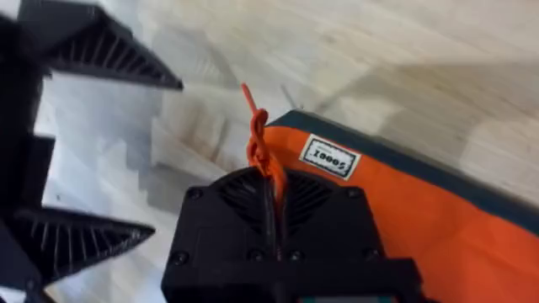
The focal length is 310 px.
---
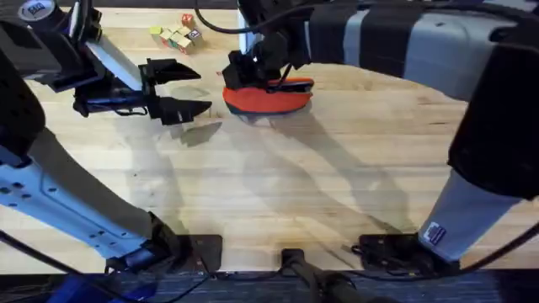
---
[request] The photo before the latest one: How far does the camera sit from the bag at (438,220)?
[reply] 20.6 centimeters
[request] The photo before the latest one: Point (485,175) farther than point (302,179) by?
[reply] 3.9 centimeters
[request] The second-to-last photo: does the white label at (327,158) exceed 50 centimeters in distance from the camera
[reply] No
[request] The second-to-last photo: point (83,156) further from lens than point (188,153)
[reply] Yes
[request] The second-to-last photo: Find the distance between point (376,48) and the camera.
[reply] 23.0 centimeters
